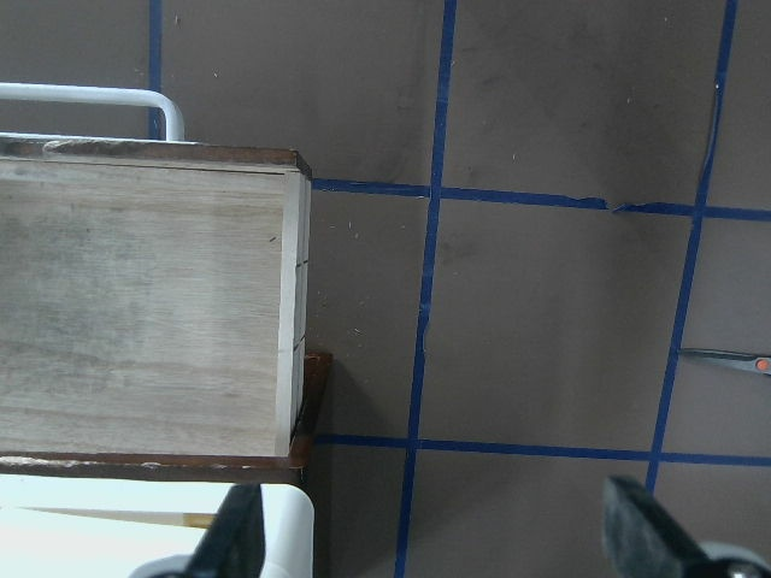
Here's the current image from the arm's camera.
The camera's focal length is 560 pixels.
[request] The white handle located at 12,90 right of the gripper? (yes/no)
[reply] No.
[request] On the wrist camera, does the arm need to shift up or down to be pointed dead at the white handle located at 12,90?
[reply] Up.
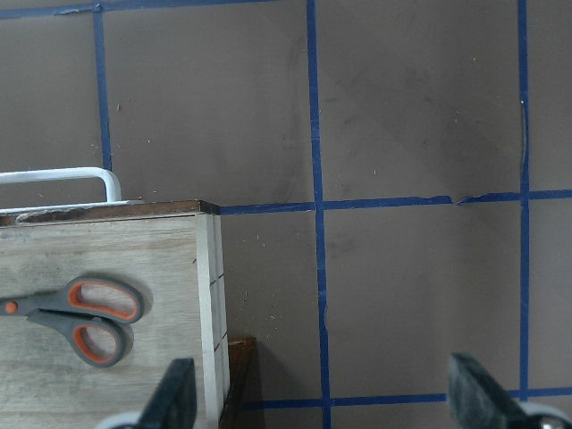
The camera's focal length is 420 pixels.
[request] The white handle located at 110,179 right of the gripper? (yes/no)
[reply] No.
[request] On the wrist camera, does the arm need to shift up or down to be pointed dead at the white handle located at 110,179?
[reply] Up.
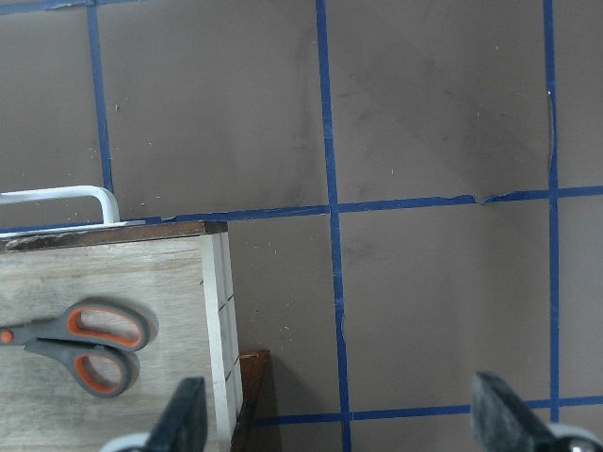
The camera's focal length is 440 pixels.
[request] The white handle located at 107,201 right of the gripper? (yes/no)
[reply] No.
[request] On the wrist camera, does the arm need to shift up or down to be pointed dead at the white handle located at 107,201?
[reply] Up.
